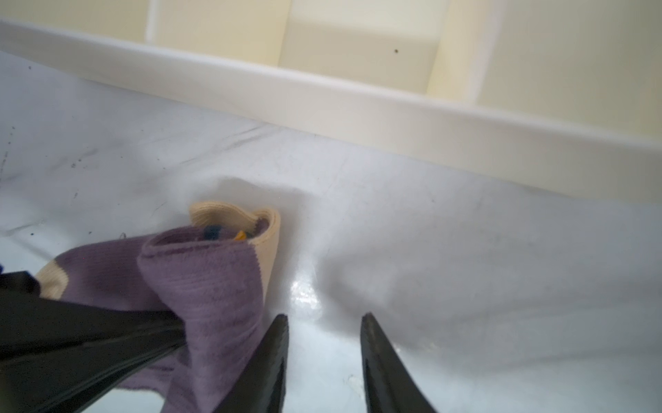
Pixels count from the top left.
Prompt: Moving left or right — which one takes the gripper away from the cream divided tray at (555,69)?
A: right
B: left
Response: B

Prompt: With respect to the cream divided tray at (555,69), is the fabric at (194,271) on the right or the left as seen in the photo?
A: left
B: right
Response: A

Prompt: robot gripper, reach the cream divided tray at (555,69): which vertical image direction?
A: up
B: down
Response: A

Prompt: The direction from the fabric at (194,271) to the cream divided tray at (555,69) in the image: down or up?
A: down
B: up
Response: B

